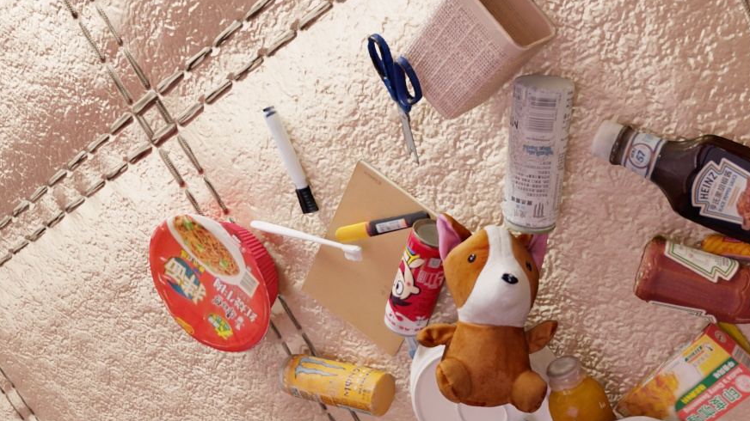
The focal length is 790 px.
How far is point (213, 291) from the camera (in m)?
0.988
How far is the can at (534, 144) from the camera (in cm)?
76.8
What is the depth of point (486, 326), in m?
0.740
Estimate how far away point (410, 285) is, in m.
0.860
